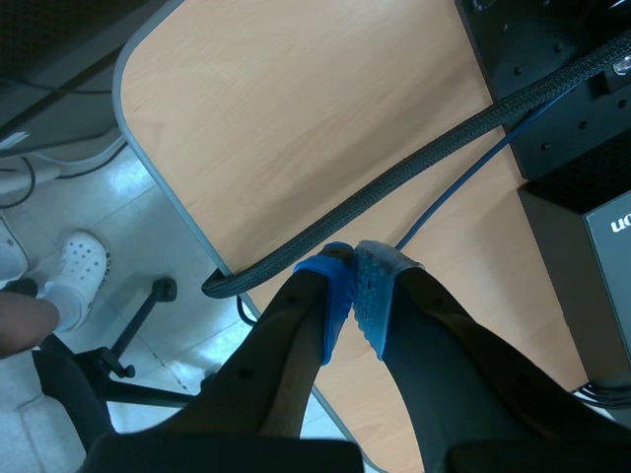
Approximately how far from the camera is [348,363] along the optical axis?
1.149 ft

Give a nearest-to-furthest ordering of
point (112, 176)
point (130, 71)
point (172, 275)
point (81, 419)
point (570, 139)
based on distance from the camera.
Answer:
point (130, 71) → point (570, 139) → point (81, 419) → point (112, 176) → point (172, 275)

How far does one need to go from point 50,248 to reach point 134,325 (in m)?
0.308

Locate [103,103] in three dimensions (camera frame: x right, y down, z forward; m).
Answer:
(-0.352, -0.228, 0.626)

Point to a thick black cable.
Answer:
[414, 168]

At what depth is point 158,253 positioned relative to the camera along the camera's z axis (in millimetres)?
1014

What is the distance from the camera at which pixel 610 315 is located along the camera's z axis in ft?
0.877

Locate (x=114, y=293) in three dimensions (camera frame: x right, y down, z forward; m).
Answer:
(-0.554, 0.134, 1.046)

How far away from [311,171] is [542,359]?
280 millimetres

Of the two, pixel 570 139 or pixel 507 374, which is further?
pixel 570 139

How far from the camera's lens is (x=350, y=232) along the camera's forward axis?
30.7 cm

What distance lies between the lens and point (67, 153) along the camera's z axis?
0.913m

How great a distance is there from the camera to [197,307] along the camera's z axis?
1073 millimetres

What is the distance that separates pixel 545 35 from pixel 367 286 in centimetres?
25.2

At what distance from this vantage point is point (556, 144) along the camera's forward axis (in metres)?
0.286

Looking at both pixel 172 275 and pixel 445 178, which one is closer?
pixel 445 178

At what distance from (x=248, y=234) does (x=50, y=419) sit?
448mm

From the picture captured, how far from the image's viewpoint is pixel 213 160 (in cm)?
28.3
